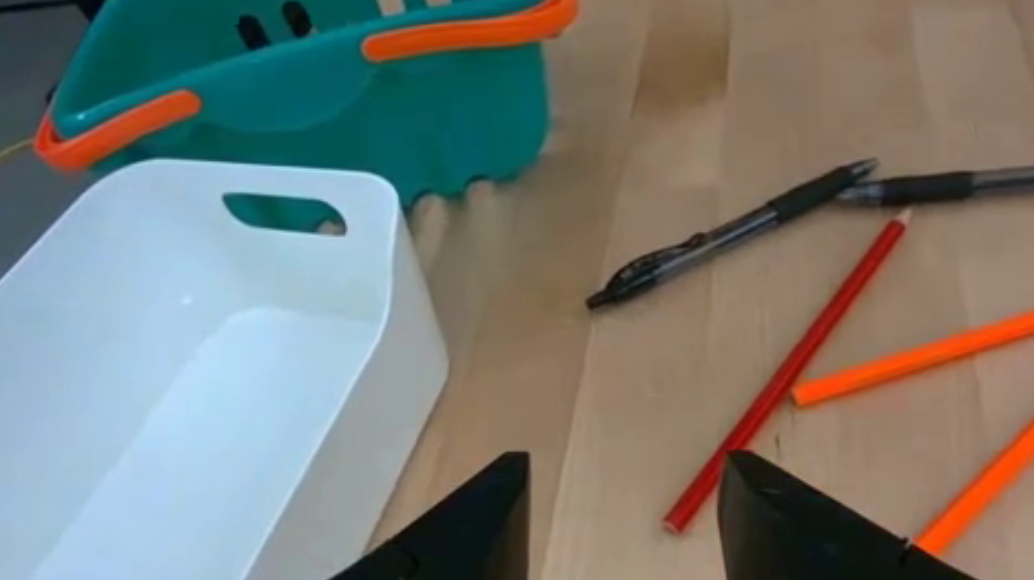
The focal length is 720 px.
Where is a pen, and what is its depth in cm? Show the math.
Pixel: (674, 260)
Endpoints: (587, 301), (876, 160)
Size in the image = √((876 − 587)² + (301 − 160)²) = 322 px
Actual size ≈ 14.3 cm
Distance = focal length × actual size / size in the image = 720 × 14.3 / 322 = 32.0 cm
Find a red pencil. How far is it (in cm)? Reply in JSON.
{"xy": [767, 408], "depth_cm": 25.3}
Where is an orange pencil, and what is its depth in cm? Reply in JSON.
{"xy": [1012, 461], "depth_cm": 22.6}
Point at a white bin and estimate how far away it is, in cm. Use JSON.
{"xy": [127, 459], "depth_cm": 28.9}
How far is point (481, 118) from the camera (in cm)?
32.1
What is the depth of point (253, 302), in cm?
32.3
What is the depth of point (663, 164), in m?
0.34
